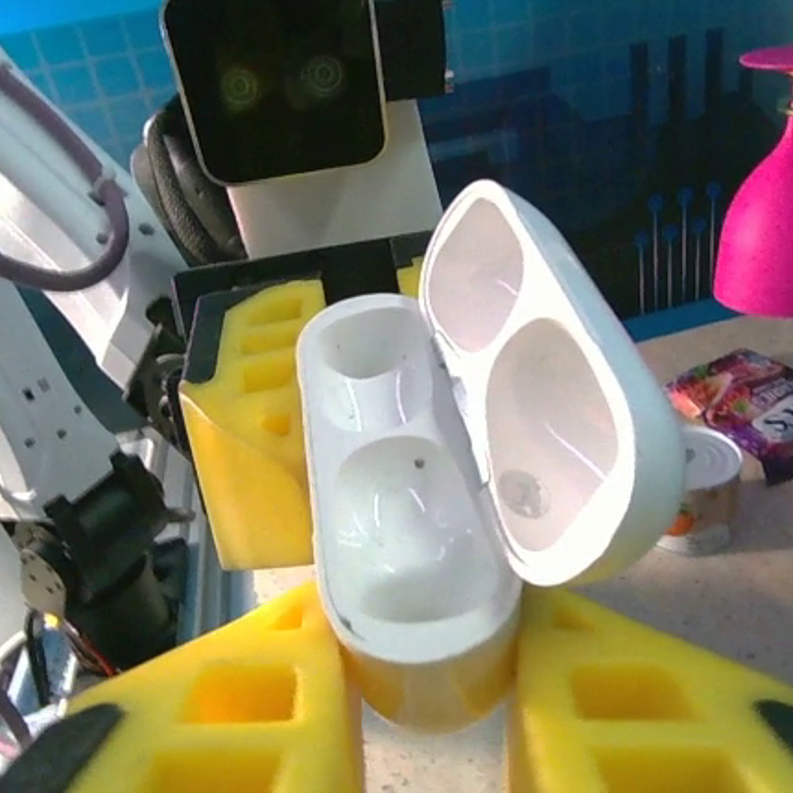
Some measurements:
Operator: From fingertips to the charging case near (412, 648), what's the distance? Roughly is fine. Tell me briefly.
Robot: From the end effector fingertips to the charging case near (412, 648) it is 2 cm.
